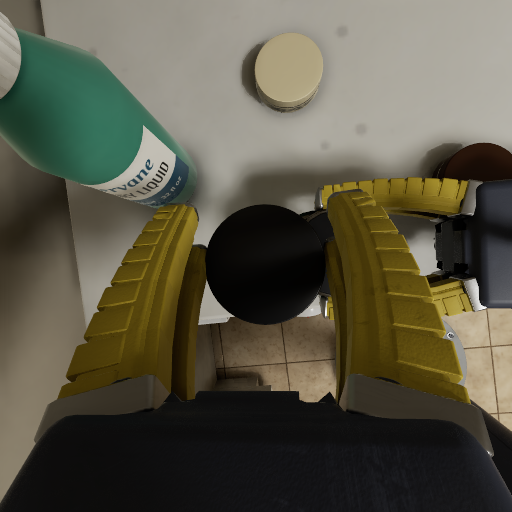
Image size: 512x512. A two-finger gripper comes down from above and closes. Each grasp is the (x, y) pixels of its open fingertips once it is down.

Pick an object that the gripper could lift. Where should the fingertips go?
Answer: [[249, 79], [327, 78]]

